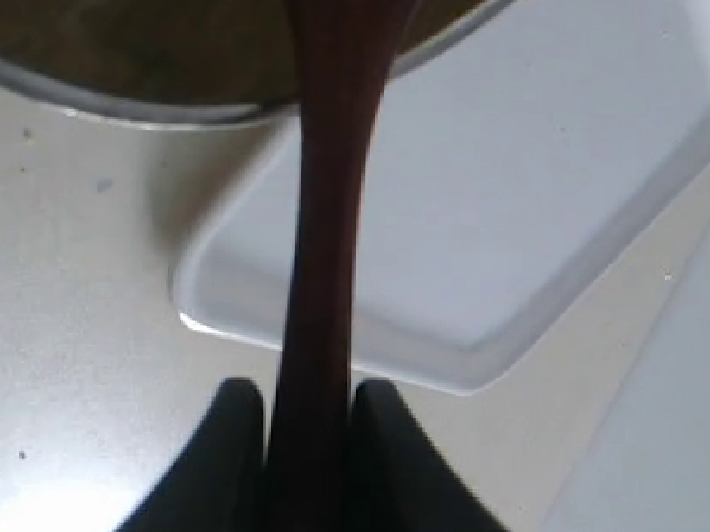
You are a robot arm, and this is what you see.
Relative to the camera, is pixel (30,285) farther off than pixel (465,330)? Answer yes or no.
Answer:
No
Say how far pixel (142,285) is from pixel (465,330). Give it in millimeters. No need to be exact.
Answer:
About 192 mm
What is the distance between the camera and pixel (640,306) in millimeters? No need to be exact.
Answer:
About 539 mm
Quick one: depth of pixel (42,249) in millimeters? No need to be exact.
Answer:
About 199 mm
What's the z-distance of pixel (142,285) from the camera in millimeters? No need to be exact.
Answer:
About 231 mm
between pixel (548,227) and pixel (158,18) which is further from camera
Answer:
Pixel (548,227)
